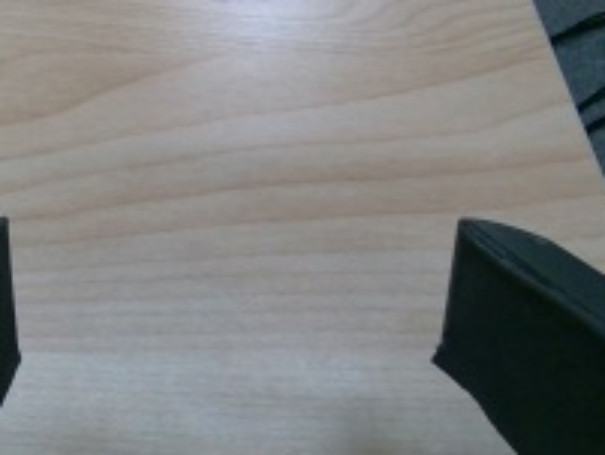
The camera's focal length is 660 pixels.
| point <314, 49> distance from viewpoint (millimeters) | 180 |
| point <377, 393> → point <495, 46> length (millimeters) | 105 |
| depth of point <549, 103> (millimeters) | 178 |
| point <106, 100>/point <377, 393> farther from lens | point <106, 100> |
| dist point <130, 342> to point <549, 103> (millimeters) | 120 |
| point <130, 342> depth (millimeters) | 129 |
| proximity winner point <495, 46> vs point <16, 164> | point <16, 164> |
| line length point <16, 164> to point <106, 100> (millimeters) | 29 |
